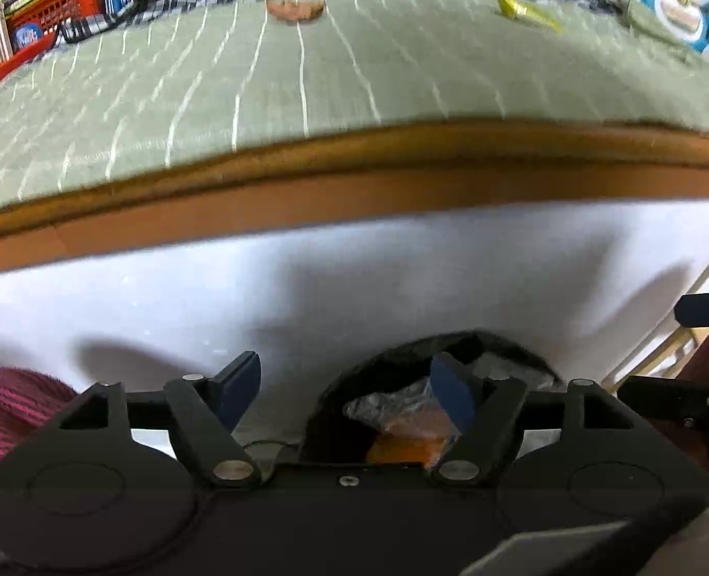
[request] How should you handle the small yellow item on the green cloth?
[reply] I should pinch it gently and lift it straight up so I don't crush it or drag the cloth.
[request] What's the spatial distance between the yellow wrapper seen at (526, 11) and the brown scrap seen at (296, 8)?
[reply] Roughly 8.9 inches
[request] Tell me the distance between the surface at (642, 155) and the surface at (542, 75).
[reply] Roughly 3.2 inches
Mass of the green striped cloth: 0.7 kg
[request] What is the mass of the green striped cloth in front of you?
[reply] The green striped cloth has a mass of 0.7 kg.
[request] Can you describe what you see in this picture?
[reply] My black gripper is in front of a wooden-edged surface covered with a green, white-striped cloth holding a few small items, with a dark container holding clear plastic and something orange below.
